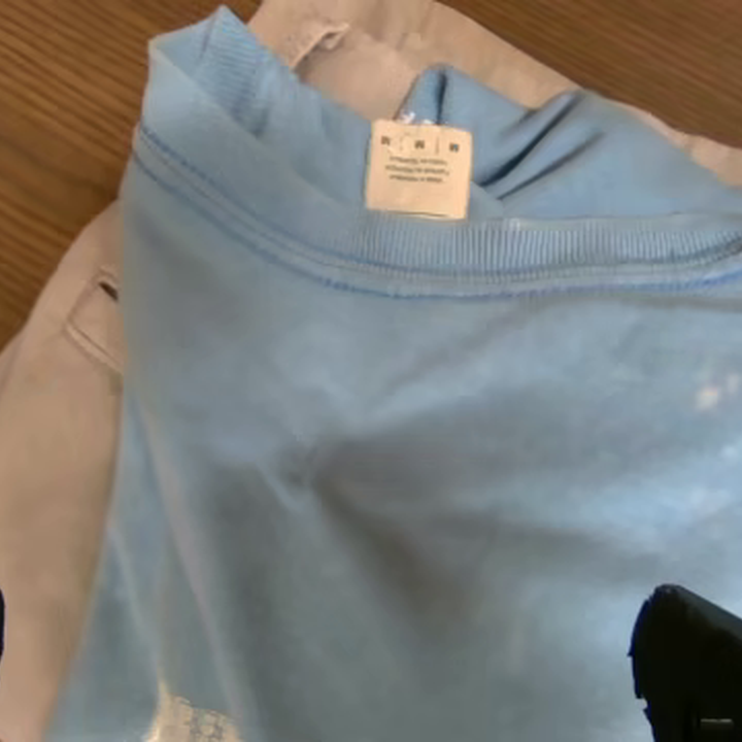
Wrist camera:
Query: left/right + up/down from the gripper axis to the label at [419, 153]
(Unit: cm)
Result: 2.5 centimeters right / 4.7 centimeters up
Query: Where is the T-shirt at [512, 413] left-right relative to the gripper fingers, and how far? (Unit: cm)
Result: 4.5 centimeters right
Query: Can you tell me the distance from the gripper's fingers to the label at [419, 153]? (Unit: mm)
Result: 123 millimeters
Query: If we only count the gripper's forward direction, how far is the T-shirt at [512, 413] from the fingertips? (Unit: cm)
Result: 6.7 centimeters
